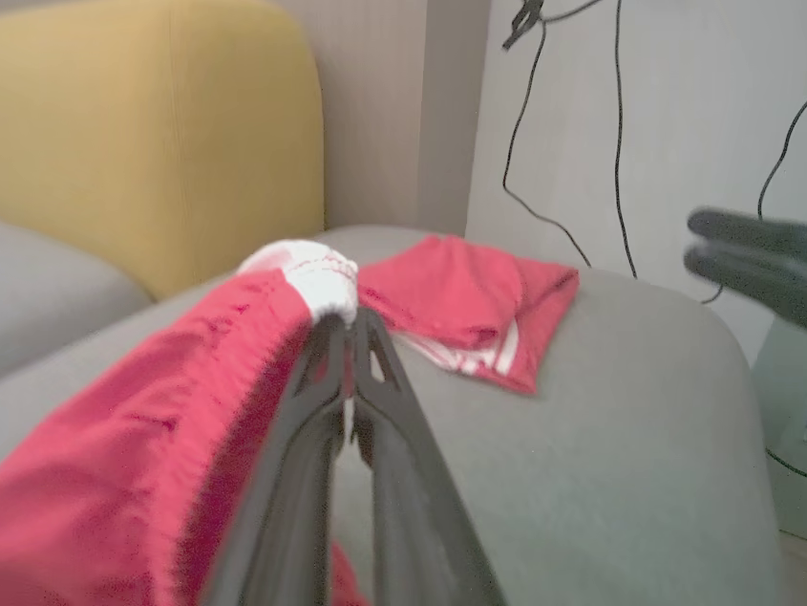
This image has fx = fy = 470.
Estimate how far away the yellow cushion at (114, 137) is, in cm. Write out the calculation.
Physical size ≈ 38.7 cm
Opposite edges: (91, 0), (139, 282)
Apparent size = √((139 − 91)² + (282 − 0)²) = 286 px
Distance from the camera = focal length × physical size ÷ apparent size = 470 × 38.7 ÷ 286 = 63.6 cm
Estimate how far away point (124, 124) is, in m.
0.576
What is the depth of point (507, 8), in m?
0.795
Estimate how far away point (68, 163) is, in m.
0.683
